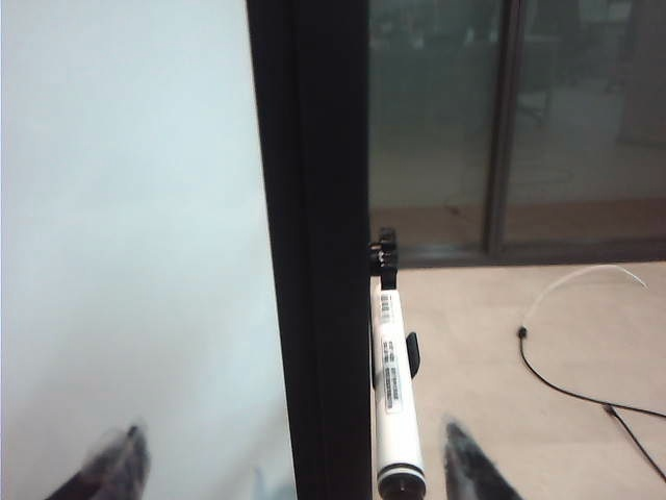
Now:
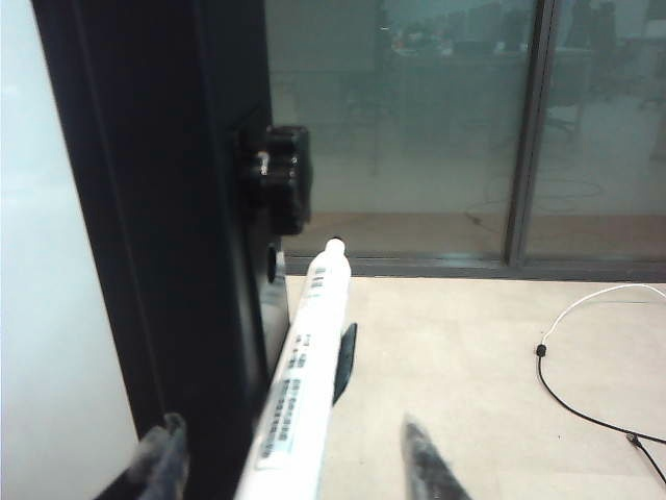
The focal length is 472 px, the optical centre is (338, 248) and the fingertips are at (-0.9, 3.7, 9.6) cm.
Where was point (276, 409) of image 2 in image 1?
[387, 384]
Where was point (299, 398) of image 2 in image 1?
[397, 378]
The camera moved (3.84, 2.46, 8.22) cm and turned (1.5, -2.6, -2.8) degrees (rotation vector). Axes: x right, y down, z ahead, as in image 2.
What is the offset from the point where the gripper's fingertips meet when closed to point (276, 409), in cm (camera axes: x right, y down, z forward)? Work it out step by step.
Same point in image 1: (387, 384)
Lens distortion: small
Corrected for the turn = (387, 384) rotated by (-1.5, 2.6, 2.8) degrees = (402, 401)
Parallax in x = 402 - 276 = 126 px
Pixels from centre = 402 - 338 = 64 px
Depth = (focal length * move right - pixels from centre * move ahead) / parallax = (472 * 3.84 - 64 * 8.22) / 126 = (1812.48 - 526.08) / 126 = 1286.4 / 126 = 10.2 cm
Right of the camera = (x - centre x) * depth / focal length = (276 - 338) * 10.2 / 472 = -1.3 cm
Down from the camera = (y - centre y) * depth / focal length = (409 - 248) * 10.2 / 472 = 3.5 cm
From the fingertips = (right, down, depth) - fingertips = (-1.3, 3.5, 10.2) - (-0.9, 3.7, 9.6) = (-0.4, -0.2, 0.6) cm
Between the fingers? maybe
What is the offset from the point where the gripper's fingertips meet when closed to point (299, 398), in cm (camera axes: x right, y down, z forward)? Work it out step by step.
Same point in image 1: (397, 378)
Lens distortion: small
Corrected for the turn = (397, 378) rotated by (-1.5, 2.6, 2.8) degrees = (413, 396)
Parallax in x = 413 - 299 = 114 px
Pixels from centre = 413 - 338 = 75 px
Depth = (focal length * move right - pixels from centre * move ahead) / parallax = (472 * 3.84 - 75 * 8.22) / 114 = (1812.48 - 616.5) / 114 = 1195.98 / 114 = 10.5 cm
Right of the camera = (x - centre x) * depth / focal length = (299 - 338) * 10.5 / 472 = -0.9 cm
Down from the camera = (y - centre y) * depth / focal length = (398 - 248) * 10.5 / 472 = 3.3 cm
From the fingertips = (right, down, depth) - fingertips = (-0.9, 3.3, 10.5) - (-0.9, 3.7, 9.6) = (0.0, -0.4, 0.9) cm
Between the fingers? maybe
